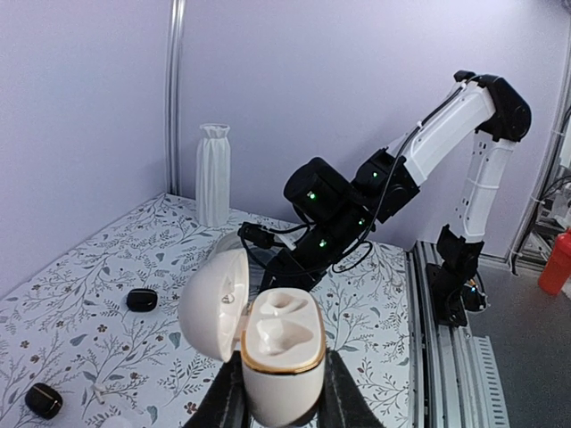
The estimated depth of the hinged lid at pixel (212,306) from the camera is 2.6 inches.
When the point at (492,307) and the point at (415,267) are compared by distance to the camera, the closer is the point at (492,307).
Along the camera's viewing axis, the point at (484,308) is 20.5 inches out.
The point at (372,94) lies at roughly 25.8 inches from the camera.
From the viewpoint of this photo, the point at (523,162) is 23.3 inches away.
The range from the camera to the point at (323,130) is 28.5 inches.
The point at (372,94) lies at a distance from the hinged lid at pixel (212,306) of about 27.3 inches.
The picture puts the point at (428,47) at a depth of 22.4 inches.
